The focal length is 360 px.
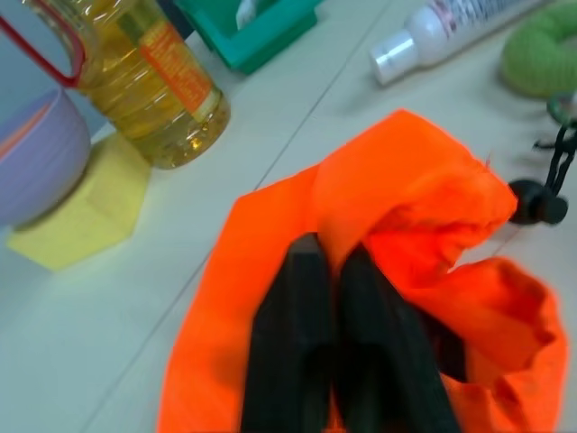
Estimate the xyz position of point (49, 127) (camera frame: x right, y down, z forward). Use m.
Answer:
(-0.169, -0.064, 0.249)

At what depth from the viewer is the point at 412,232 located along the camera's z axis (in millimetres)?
99

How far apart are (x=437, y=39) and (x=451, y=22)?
0.01m

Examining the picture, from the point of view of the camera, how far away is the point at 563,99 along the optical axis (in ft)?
0.55

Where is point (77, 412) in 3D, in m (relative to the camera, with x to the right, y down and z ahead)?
(-0.125, 0.117, 0.208)

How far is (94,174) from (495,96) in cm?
29.4

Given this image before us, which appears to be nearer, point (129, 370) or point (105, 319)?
point (129, 370)

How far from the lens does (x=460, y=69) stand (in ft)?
0.74

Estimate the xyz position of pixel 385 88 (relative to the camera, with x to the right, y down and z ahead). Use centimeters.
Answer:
(7.0, -9.2, 25.2)

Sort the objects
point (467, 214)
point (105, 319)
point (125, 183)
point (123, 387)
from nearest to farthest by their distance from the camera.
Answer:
point (467, 214), point (123, 387), point (105, 319), point (125, 183)

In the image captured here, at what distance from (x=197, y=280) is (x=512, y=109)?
207 millimetres

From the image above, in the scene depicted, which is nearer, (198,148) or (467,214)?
(467,214)

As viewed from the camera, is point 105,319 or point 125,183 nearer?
point 105,319

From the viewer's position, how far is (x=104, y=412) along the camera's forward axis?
0.650 feet

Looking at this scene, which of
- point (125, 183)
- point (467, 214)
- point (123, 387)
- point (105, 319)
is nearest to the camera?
point (467, 214)

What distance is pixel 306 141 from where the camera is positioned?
0.26m

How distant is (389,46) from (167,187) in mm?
216

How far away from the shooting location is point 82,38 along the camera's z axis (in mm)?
257

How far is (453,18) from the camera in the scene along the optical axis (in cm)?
21.6

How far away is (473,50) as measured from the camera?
230 mm

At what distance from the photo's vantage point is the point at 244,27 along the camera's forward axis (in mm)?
344

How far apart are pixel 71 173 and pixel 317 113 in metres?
0.20

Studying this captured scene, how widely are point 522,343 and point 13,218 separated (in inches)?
12.45
